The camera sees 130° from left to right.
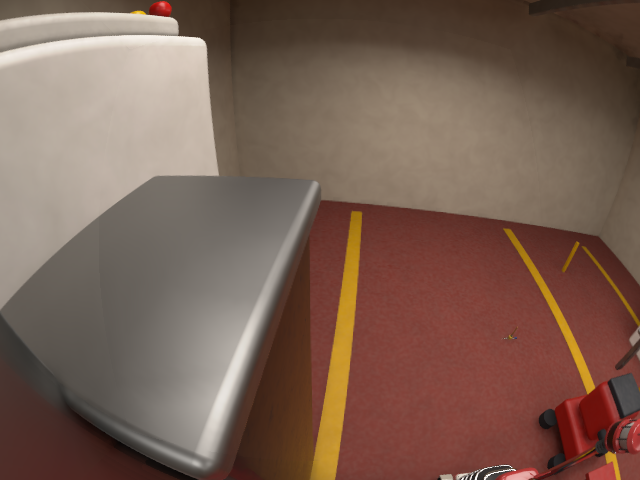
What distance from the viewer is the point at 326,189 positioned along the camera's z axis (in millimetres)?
5612

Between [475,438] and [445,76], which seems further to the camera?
[445,76]

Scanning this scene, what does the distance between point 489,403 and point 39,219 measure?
3409 millimetres

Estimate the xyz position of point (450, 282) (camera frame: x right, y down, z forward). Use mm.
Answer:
(1862, 606, 3698)

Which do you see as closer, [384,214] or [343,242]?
[343,242]

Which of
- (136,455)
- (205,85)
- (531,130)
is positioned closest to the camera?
(136,455)

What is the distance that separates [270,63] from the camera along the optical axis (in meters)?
4.339

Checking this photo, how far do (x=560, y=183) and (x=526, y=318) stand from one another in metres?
3.663

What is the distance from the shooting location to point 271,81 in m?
4.533

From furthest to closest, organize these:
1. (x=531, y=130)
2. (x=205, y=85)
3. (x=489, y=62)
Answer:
(x=531, y=130)
(x=489, y=62)
(x=205, y=85)

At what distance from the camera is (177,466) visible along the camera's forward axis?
14.6cm

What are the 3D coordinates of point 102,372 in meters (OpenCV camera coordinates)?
(-0.209, 0.128, 0.193)

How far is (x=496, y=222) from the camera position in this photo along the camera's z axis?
16.997 ft

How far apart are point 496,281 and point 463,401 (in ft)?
7.078

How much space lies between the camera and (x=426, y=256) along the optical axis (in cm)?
420.4

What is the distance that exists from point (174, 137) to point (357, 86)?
4266mm

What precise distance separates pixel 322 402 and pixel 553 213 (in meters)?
6.302

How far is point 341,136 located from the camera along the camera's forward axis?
16.260ft

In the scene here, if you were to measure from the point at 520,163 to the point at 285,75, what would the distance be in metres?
4.860

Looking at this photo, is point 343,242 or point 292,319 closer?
point 292,319

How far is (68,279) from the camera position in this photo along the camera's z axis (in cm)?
29.2

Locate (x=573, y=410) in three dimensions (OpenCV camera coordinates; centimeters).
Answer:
(237.0, 159.4, 151.2)

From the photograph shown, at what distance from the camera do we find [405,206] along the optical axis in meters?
5.536
